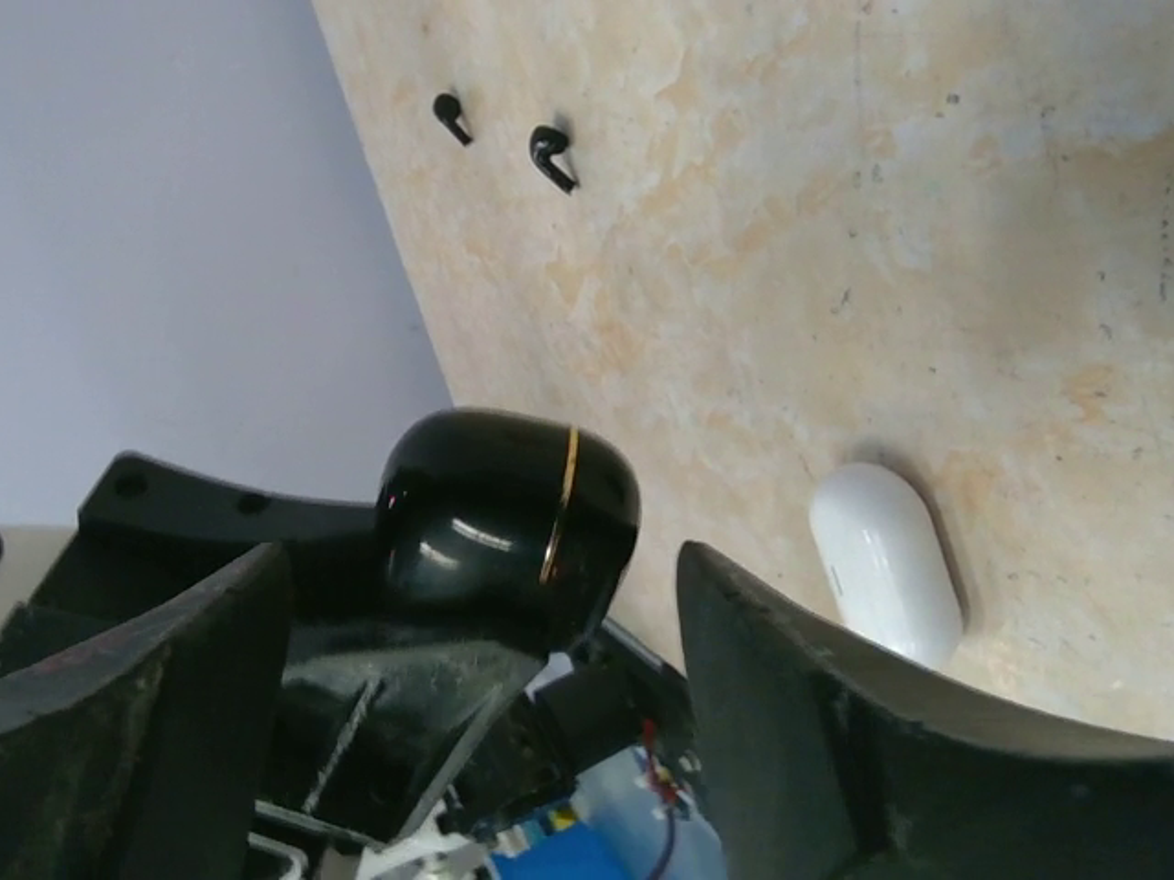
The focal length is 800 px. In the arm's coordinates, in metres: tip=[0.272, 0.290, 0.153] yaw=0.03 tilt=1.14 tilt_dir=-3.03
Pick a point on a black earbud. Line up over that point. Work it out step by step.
Black earbud: at (553, 142)
Spot straight below the gripper: (485, 554)
Error right in the picture ≈ -0.203 m, after correcting for the viewing angle (in raw pixels, the point is right of the landing spot)
Error up in the picture ≈ -0.067 m, after correcting for the viewing angle (in raw pixels, the point is above the landing spot)
Picture right, in the arm's axes = (cos(yaw), sin(yaw)) = (cos(0.03), sin(0.03)) = (1.000, 0.030)
Picture up, in the arm's axes = (-sin(yaw), cos(yaw)) = (-0.030, 1.000)
Move = error right · picture right + error up · picture up = -0.203 · (1.000, 0.030) + (-0.067) · (-0.030, 1.000) = (-0.201, -0.073) m
New position = tip + move = (0.272, 0.290) + (-0.201, -0.073) = (0.071, 0.217) m
Distance to move = √((-0.201)² + (-0.073)²) = 0.214 m
Lined up before moving (within 0.02 m)? 0.214 ≥ 0.02, so no
